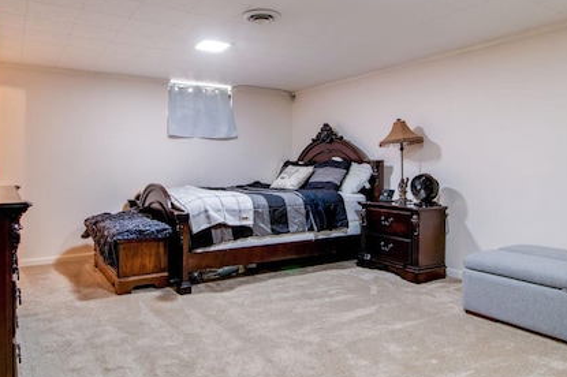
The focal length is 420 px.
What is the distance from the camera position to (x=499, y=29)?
3672 mm

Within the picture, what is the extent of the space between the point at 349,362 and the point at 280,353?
401 mm

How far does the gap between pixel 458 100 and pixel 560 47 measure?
954mm

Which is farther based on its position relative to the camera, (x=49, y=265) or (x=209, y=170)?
(x=209, y=170)

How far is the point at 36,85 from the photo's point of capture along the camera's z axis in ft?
15.1

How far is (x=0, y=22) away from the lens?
314 cm

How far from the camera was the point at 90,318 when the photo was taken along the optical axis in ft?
9.92

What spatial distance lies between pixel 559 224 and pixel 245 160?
390cm

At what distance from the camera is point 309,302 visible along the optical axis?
3.53m

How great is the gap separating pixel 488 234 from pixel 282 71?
288 centimetres

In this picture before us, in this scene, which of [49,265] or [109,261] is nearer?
[109,261]

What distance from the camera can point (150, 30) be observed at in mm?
3459

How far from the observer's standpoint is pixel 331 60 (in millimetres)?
4645

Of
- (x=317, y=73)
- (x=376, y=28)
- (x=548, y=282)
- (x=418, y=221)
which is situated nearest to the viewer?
(x=548, y=282)

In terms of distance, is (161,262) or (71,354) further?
(161,262)

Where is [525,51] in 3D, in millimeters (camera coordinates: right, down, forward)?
(2098, -1207, 3838)

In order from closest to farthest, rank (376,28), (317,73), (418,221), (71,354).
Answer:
(71,354)
(376,28)
(418,221)
(317,73)

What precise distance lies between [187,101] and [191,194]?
196 cm

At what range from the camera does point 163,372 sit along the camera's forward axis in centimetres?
230

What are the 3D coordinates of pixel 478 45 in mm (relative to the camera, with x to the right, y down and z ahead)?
(1841, -1364, 4134)

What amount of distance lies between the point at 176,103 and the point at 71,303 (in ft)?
10.1

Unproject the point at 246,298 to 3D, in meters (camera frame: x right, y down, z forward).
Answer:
(-0.33, 0.93, 3.61)

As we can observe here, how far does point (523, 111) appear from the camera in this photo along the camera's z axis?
3.87 m
